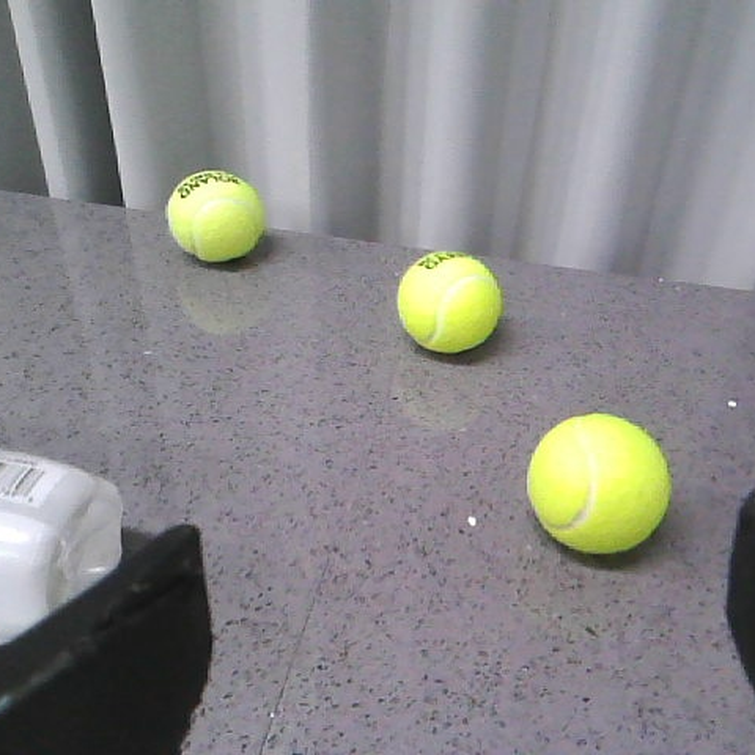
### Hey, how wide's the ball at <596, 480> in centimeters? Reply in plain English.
Close to 6.7 cm.

